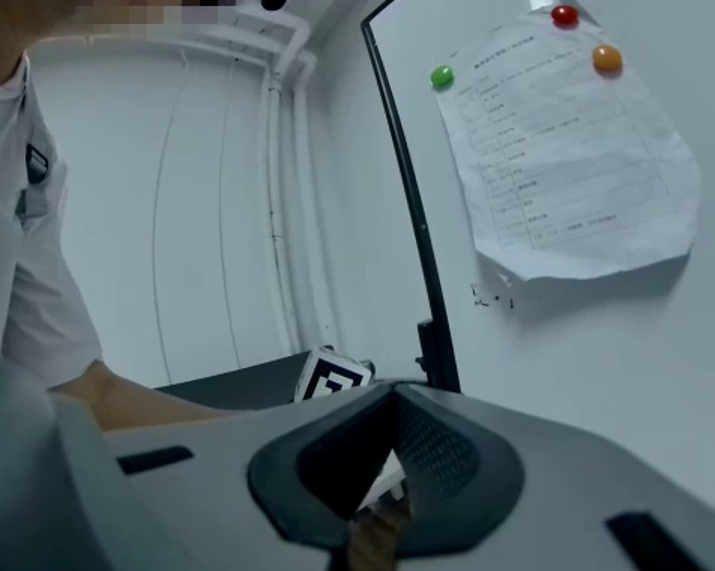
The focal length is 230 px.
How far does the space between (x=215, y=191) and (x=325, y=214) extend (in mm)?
598

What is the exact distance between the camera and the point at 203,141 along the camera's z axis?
39.01 inches

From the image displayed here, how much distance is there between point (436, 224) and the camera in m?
0.242

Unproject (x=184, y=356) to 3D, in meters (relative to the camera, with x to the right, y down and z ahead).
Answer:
(-0.737, 0.300, 0.839)

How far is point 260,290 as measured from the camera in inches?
42.92

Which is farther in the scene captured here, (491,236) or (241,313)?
(241,313)

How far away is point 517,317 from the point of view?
0.187 metres

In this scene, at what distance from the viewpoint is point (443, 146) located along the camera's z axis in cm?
22.1

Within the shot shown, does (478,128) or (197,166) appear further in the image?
(197,166)

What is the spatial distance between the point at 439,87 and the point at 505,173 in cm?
15.0

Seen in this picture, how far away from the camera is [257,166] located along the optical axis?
1173 mm

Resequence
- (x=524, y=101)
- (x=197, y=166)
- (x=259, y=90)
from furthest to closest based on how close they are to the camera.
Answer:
(x=259, y=90) > (x=197, y=166) > (x=524, y=101)

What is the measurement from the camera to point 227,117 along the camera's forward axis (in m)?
1.080

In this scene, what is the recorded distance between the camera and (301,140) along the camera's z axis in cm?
122.8

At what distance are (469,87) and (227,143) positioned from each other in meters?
1.363

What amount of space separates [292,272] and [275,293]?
14.5 cm

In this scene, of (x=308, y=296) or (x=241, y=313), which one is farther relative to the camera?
(x=308, y=296)

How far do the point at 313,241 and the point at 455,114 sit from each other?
105.9cm

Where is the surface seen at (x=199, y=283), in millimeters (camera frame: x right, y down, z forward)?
(-708, -6, 928)

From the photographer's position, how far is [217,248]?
0.998 m

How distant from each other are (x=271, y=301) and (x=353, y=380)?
0.975 meters

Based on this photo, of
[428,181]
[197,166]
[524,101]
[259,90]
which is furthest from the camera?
[259,90]

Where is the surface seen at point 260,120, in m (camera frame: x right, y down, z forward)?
(-0.634, -1.012, 1.196)
